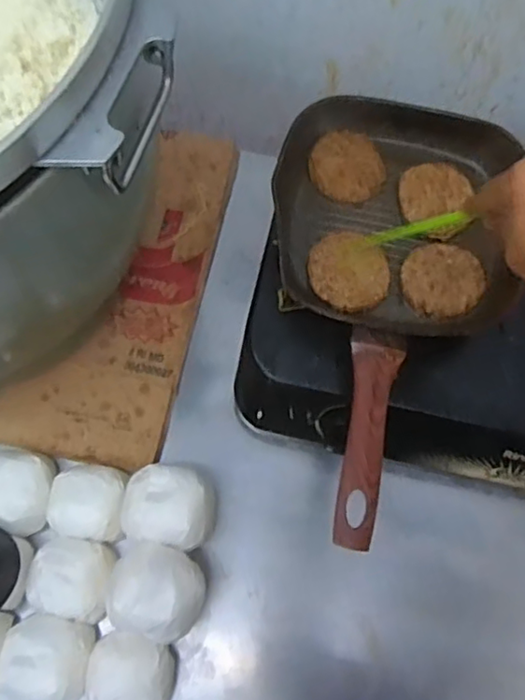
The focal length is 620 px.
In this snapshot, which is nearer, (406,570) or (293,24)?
(406,570)

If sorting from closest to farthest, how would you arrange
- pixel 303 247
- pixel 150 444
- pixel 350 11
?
1. pixel 303 247
2. pixel 150 444
3. pixel 350 11

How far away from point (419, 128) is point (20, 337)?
18.05 inches

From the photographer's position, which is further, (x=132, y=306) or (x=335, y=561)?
(x=132, y=306)

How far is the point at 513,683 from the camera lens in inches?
24.90

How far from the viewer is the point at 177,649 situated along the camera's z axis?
626 mm

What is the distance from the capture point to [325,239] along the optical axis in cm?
59.8

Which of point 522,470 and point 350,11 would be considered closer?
point 522,470

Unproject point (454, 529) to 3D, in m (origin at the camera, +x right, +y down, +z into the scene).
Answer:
(0.209, 0.195, 0.684)

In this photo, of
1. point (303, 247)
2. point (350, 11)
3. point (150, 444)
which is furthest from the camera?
point (350, 11)

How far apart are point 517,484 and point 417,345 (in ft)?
0.583

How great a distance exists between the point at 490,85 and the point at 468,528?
61.3 centimetres

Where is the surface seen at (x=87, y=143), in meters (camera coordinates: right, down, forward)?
(-0.104, -0.123, 0.368)

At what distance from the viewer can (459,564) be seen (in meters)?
0.672

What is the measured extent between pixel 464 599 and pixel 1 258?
569mm

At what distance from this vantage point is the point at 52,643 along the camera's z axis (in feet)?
1.914

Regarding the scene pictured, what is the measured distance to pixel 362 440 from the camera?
51.8 cm

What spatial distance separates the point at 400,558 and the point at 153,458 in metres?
0.281

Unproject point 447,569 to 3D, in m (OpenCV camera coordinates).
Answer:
(0.197, 0.233, 0.668)

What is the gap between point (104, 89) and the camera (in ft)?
1.243

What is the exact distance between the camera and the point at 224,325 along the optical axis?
73.0cm

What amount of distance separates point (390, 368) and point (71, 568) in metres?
0.355

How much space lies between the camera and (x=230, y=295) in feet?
2.432
